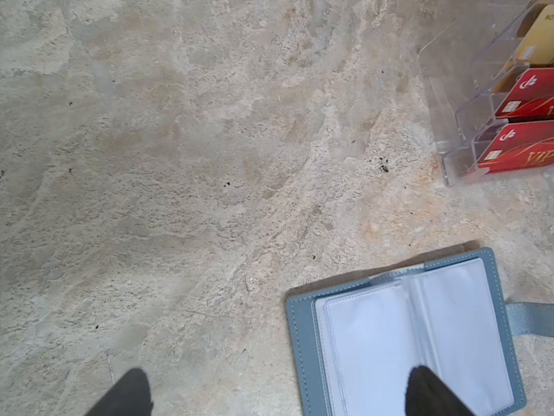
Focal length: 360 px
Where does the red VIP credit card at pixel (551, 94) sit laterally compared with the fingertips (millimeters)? right: 187
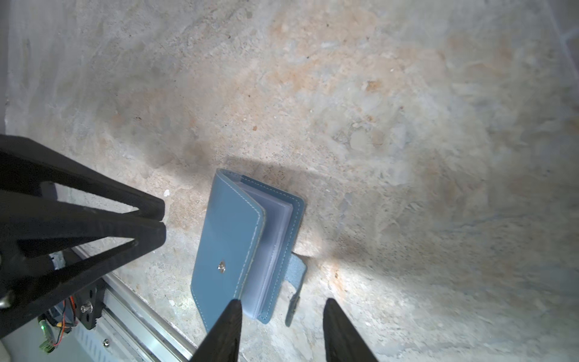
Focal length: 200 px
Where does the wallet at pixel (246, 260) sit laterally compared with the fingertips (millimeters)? left: 18
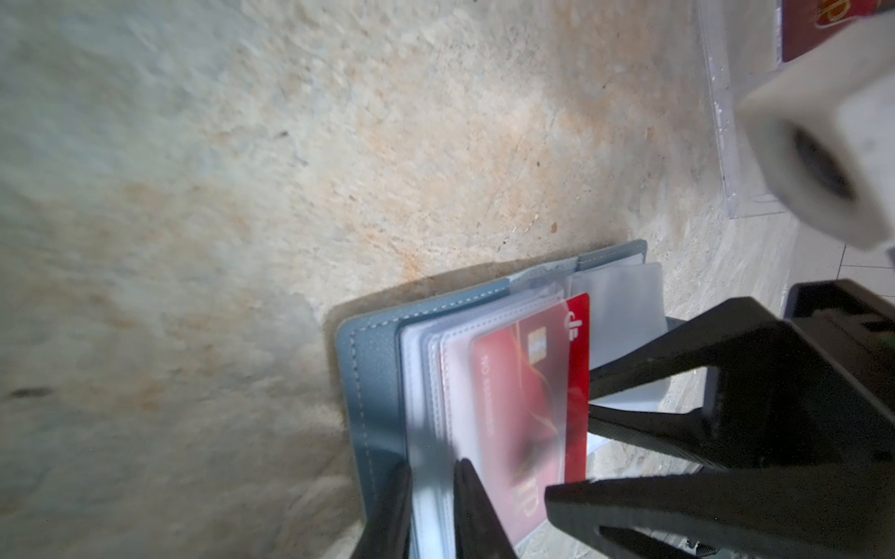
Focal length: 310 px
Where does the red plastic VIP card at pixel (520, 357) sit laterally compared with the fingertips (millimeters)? right: 30
